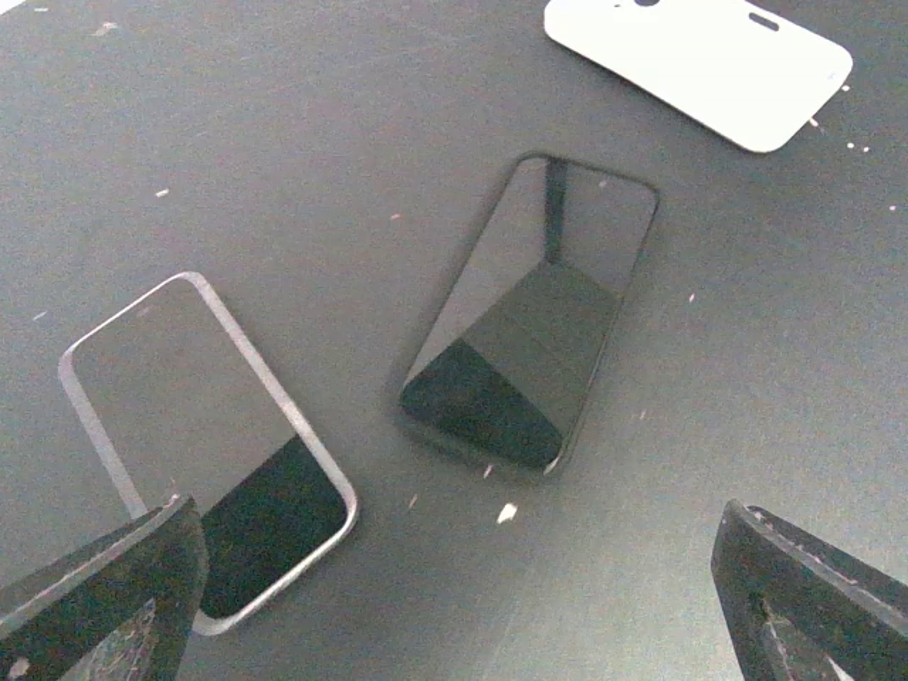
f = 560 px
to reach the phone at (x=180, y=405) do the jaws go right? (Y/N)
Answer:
N
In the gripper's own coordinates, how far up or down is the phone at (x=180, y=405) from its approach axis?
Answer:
down 5.4 cm
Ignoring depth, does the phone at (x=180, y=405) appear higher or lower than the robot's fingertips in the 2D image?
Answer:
higher
